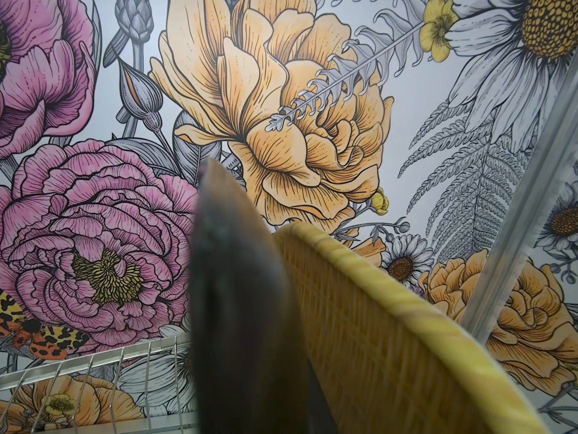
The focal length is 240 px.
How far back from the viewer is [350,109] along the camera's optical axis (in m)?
0.357

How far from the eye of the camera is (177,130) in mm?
316

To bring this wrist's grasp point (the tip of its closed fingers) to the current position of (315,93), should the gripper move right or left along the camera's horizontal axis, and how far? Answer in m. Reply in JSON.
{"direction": "right", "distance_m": 0.038}

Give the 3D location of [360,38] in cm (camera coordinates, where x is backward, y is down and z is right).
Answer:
(-33.1, -21.8, 9.3)

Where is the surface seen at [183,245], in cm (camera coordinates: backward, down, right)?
(-36.3, 4.2, -16.2)

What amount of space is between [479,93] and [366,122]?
18.5cm

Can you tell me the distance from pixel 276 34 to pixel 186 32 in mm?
107

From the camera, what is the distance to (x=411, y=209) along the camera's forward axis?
0.432 meters

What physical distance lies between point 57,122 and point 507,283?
2.534ft

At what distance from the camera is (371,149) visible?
382 millimetres

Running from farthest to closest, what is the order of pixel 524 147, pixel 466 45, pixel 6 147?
pixel 524 147
pixel 466 45
pixel 6 147

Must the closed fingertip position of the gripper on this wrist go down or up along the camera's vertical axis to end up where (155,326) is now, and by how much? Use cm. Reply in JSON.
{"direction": "down", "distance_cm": 11.8}

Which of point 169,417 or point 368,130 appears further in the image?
point 169,417

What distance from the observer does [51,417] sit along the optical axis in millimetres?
415

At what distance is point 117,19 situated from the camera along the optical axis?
27.1 centimetres

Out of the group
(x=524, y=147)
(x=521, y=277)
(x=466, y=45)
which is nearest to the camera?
(x=466, y=45)

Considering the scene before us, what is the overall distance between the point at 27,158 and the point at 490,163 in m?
0.683

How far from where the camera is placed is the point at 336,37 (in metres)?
0.325

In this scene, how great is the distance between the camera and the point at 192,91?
0.307m

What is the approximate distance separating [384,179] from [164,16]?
0.356 meters

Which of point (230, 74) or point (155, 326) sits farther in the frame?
point (155, 326)

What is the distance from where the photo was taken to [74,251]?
331 millimetres

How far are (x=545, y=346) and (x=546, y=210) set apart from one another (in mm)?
228

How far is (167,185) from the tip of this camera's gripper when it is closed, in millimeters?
307

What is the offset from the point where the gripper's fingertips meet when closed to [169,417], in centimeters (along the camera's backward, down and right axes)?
(-37.0, 32.1, -23.8)

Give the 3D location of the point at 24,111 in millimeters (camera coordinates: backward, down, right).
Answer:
(-276, -114, -309)

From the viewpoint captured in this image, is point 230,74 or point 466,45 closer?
point 230,74
